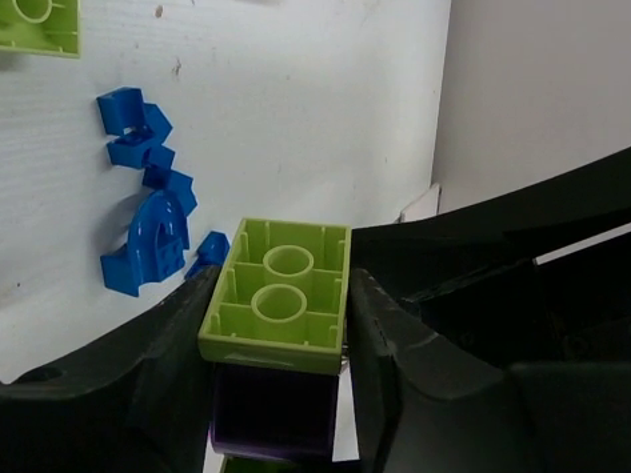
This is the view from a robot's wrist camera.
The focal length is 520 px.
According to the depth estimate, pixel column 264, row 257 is 137 millimeters from the camera.
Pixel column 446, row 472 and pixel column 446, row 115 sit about 760 millimeters from each other.
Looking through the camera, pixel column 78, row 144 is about 201 millimeters away.
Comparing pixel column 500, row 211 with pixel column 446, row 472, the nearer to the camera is pixel column 446, row 472.
